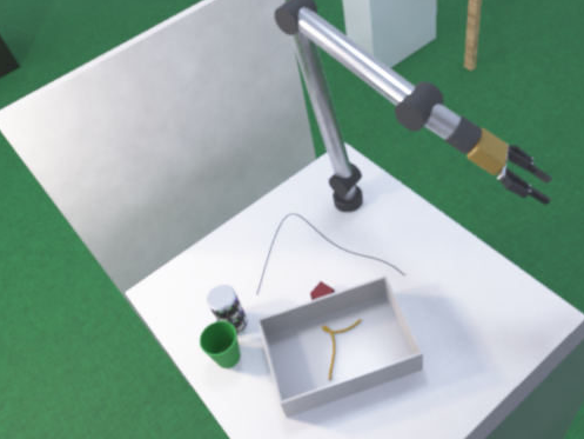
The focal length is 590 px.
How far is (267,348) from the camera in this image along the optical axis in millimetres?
1230

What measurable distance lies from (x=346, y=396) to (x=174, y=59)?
86.3cm

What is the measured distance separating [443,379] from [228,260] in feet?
1.952

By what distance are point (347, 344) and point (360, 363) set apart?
0.053m

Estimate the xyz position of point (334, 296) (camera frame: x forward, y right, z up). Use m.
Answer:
(1.287, 0.093, -0.168)

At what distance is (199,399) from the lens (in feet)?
7.290

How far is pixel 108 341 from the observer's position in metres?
2.450

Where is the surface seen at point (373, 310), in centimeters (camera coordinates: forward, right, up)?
(132.5, 18.4, -20.5)

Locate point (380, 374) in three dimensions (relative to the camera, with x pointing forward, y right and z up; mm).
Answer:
(1181, 178, -313)

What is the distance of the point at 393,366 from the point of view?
1169 millimetres

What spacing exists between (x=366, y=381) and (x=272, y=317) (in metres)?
0.244

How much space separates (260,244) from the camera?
1.502 metres

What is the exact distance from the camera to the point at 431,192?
8.704 ft

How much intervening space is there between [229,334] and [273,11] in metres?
0.818

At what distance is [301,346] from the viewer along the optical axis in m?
1.299

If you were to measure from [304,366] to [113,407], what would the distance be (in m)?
1.284

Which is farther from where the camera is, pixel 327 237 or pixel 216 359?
pixel 327 237

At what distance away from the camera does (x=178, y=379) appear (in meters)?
2.289

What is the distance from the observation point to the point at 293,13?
1.124 meters
